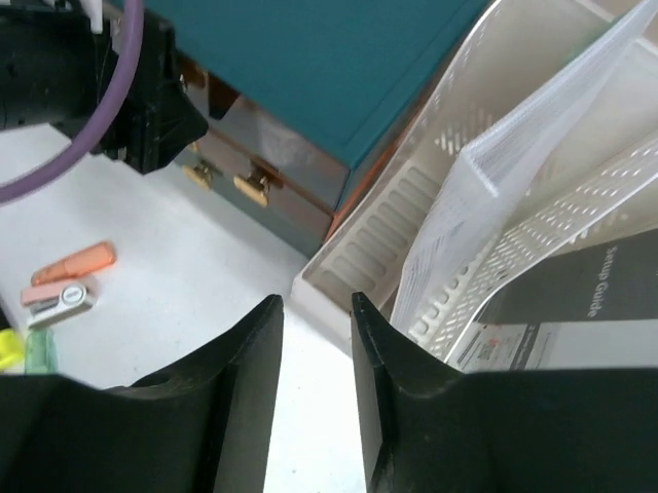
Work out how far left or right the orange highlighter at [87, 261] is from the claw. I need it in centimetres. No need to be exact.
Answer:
26 centimetres left
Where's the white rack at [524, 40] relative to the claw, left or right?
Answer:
right
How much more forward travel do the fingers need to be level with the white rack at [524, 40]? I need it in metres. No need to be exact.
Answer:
0.26 metres
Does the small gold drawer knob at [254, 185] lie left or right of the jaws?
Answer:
left
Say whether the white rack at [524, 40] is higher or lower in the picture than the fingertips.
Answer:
higher
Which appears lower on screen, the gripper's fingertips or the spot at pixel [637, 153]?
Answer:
the gripper's fingertips
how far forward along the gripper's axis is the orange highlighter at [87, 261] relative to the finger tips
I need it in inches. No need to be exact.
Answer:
8 inches
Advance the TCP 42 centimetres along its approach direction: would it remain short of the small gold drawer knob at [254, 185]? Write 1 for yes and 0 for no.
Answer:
0
